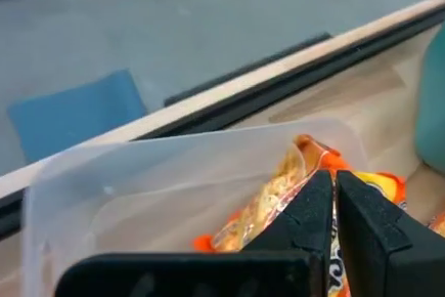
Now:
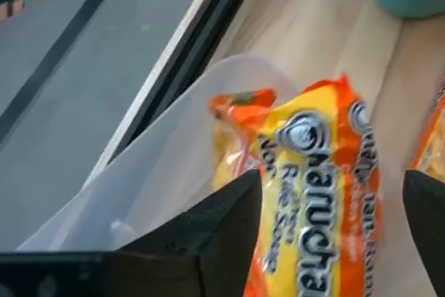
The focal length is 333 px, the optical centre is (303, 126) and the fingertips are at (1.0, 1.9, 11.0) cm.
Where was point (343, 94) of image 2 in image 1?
[400, 190]
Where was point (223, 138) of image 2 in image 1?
[293, 163]
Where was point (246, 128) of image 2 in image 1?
[322, 167]
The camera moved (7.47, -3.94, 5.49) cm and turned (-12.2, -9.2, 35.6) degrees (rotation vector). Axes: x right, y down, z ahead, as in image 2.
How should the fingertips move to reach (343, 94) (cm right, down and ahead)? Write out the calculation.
In image 1: (400, 190)
Lens distortion: small
Without the rotation = (400, 190) rotated by (12.2, 9.2, -35.6) degrees = (457, 35)
Parallax in x = 457 − 343 = 114 px
Pixels from centre = 457 − 303 = 154 px
Depth = (focal length × move right − pixels from centre × move ahead) / parallax = (333 × 7.47 − 154 × 5.49) / 114 = (2487.51 − 845.46) / 114 = 1642.05 / 114 = 14.4 cm
Right of the camera = (x − centre x) × depth / focal length = (343 − 303) × 14.4 / 333 = 1.7 cm
Down from the camera = (y − centre y) × depth / focal length = (94 − 126) × 14.4 / 333 = -1.4 cm
From the fingertips = (right, down, depth) − fingertips = (1.7, -1.4, 14.4) − (1.0, 1.9, 11.0) = (0.7, -3.3, 3.4) cm
Is that point where the fingertips would close? no
